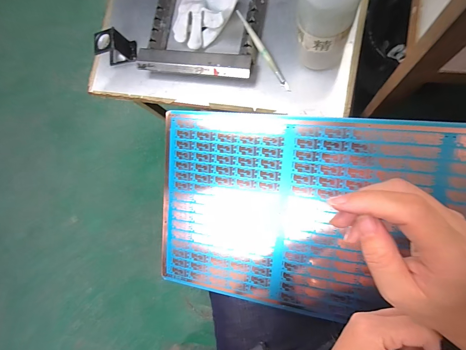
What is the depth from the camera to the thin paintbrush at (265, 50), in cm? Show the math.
Opposite edges: (236, 10), (290, 91)
True size parallel to the image plane ≈ 15.6 cm
Size in the image = √((290 − 236)² + (91 − 10)²) = 97 px
Focal length ≈ 270 px
Distance from the camera = focal length × true size / size in the image = 270 × 15.6 / 97 = 43.4 cm
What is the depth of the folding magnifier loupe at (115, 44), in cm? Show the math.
Opposite edges: (93, 46), (136, 46)
True size parallel to the image plane ≈ 7.7 cm
Size in the image = 136 − 93 = 43 px
Distance from the camera = focal length × true size / size in the image = 270 × 7.7 / 43 = 48.3 cm
